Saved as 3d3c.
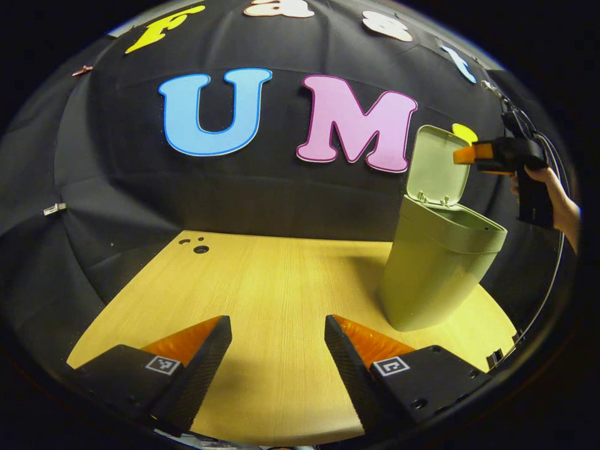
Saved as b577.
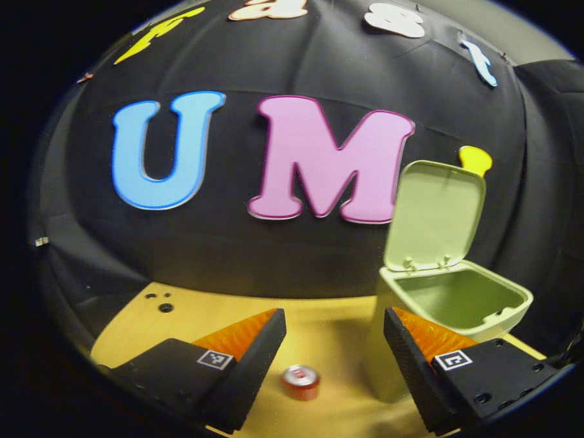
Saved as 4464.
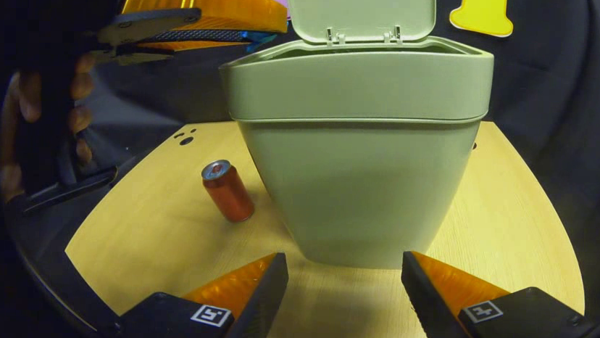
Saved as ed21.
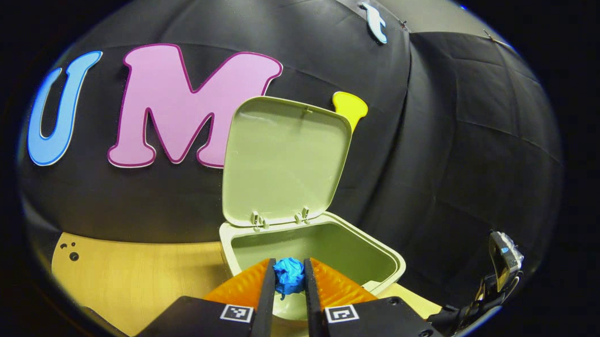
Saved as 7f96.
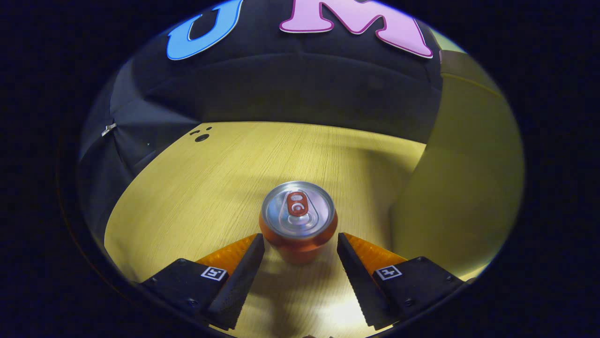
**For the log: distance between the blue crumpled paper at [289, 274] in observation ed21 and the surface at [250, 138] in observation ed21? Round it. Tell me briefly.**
Roughly 7 in.

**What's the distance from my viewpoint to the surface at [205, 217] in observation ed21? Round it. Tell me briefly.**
Around 16 in.

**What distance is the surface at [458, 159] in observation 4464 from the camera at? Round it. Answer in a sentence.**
I'd say 5 in.

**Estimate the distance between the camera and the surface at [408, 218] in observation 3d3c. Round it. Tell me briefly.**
Maybe 14 in.

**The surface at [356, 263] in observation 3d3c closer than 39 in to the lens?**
Yes.

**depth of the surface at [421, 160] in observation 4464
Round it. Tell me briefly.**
Maybe 6 in.

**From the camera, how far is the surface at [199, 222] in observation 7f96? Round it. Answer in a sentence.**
Its depth is about 8 in.

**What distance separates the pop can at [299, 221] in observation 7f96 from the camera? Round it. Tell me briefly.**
Roughly 4 in.

